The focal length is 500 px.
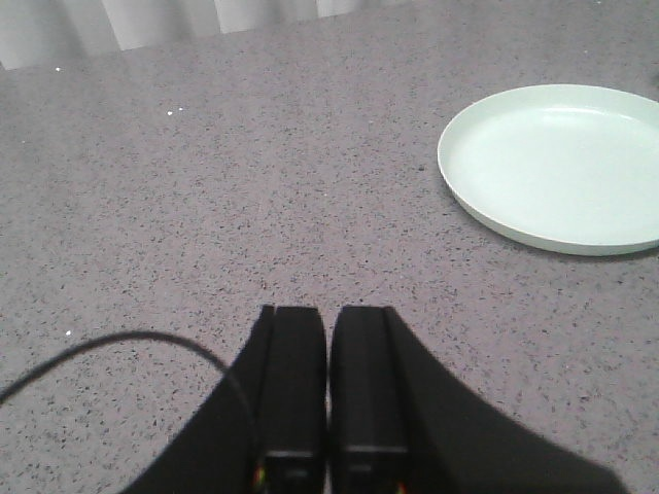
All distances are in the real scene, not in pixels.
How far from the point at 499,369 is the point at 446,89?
0.979 feet

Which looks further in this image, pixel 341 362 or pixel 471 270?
pixel 471 270

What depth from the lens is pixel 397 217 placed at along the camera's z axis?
0.362 metres

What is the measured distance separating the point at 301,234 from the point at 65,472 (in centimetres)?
19.5

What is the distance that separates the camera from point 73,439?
270 millimetres

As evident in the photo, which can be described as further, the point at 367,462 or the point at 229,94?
the point at 229,94

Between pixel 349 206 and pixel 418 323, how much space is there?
4.57 inches

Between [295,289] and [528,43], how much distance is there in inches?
15.00

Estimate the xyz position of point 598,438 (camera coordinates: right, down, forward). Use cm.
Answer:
(12.5, 10.0, 23.7)

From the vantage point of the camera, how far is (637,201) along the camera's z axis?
339 mm

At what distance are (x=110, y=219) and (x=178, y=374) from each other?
0.167m

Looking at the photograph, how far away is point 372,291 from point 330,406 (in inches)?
9.04

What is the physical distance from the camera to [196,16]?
2.170ft

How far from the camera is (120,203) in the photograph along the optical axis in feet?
1.369

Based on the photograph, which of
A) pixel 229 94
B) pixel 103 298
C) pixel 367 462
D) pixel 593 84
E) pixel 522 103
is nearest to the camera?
pixel 367 462

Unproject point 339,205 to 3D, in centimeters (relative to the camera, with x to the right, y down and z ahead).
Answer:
(0.7, -1.4, 38.1)

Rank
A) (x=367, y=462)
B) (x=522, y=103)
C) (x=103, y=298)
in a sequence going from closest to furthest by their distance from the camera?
(x=367, y=462) < (x=103, y=298) < (x=522, y=103)

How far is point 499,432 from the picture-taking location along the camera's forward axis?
0.069 m

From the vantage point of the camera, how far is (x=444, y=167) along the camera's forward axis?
0.367 metres

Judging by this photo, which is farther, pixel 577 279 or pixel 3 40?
pixel 3 40

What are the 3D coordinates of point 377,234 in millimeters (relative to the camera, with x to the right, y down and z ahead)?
(33, 7, 353)

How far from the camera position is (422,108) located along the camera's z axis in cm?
46.3

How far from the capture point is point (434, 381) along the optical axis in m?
0.082
